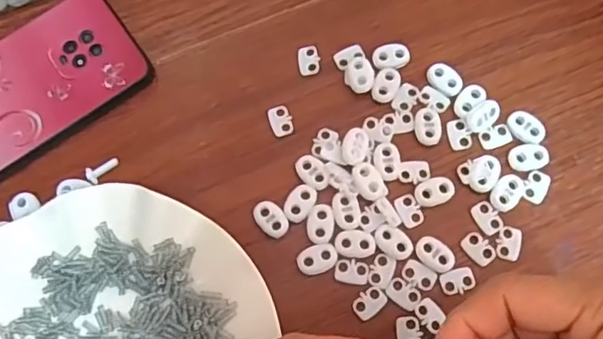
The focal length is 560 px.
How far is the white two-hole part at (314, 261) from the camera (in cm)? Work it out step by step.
Opposite edges: (296, 259), (337, 259)
Real size ≈ 2.3 cm
Apparent size = 337 - 296 = 41 px
Depth = focal length · real size / apparent size = 560 · 2.3 / 41 = 31.4 cm
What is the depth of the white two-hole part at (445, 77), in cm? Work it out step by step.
Opposite edges: (428, 68), (461, 89)
Real size ≈ 2.4 cm
Apparent size = √((461 - 428)² + (89 - 68)²) = 39 px
Depth = focal length · real size / apparent size = 560 · 2.4 / 39 = 34.5 cm
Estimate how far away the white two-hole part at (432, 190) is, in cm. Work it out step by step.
Opposite edges: (414, 192), (455, 192)
Real size ≈ 2.3 cm
Apparent size = 455 - 414 = 41 px
Depth = focal length · real size / apparent size = 560 · 2.3 / 41 = 31.4 cm
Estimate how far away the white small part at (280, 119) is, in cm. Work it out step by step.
Opposite edges: (276, 106), (286, 136)
Real size ≈ 1.9 cm
Apparent size = √((286 - 276)² + (136 - 106)²) = 32 px
Depth = focal length · real size / apparent size = 560 · 1.9 / 32 = 33.2 cm
